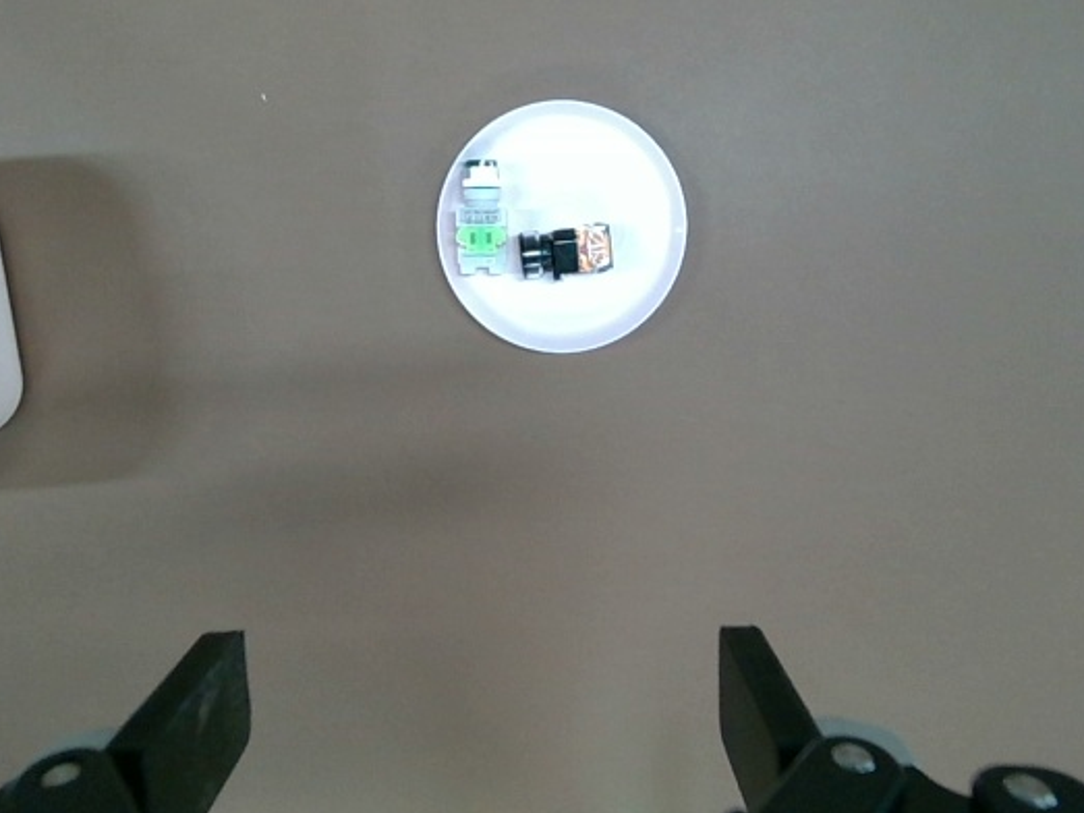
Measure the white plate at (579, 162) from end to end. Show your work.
Physical span ~ 18.5 cm
Endpoints: (560, 100), (560, 351)
Span in the image = 351 - 100 = 251 px
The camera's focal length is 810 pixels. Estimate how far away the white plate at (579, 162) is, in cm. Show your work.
Depth = focal length * physical span / span in the image = 810 * 18.5 / 251 = 59.7 cm
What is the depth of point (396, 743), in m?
0.671
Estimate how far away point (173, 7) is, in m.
0.591
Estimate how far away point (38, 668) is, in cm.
66.8
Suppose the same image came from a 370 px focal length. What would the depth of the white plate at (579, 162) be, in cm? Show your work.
Depth = focal length * physical span / span in the image = 370 * 18.5 / 251 = 27.3 cm
